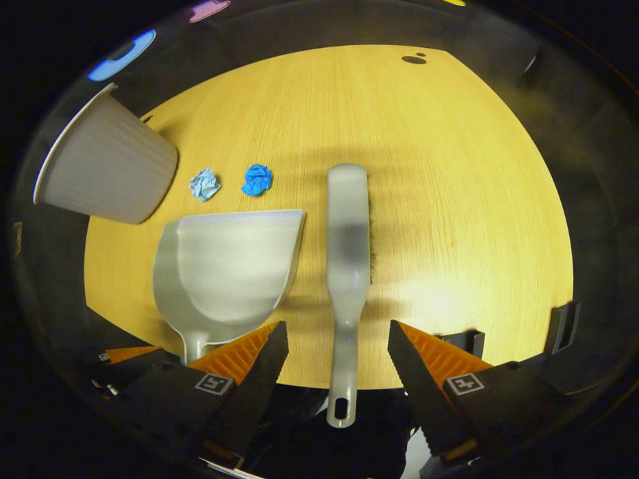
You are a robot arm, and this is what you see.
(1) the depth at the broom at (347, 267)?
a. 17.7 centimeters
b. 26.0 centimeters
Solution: a. 17.7 centimeters
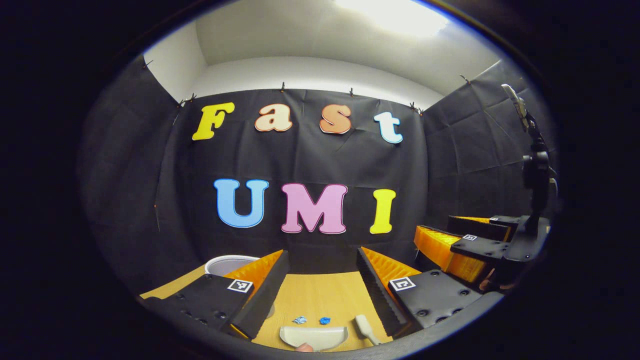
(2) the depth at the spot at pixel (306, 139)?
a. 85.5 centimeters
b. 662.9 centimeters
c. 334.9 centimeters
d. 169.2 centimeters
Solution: a. 85.5 centimeters
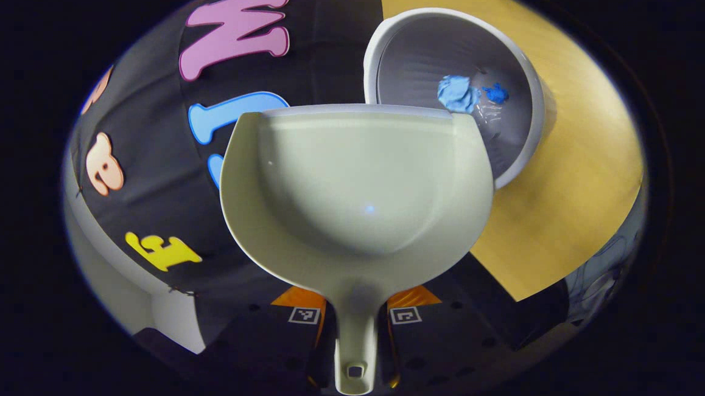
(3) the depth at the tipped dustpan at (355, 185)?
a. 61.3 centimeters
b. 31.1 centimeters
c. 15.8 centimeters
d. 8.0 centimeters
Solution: c. 15.8 centimeters
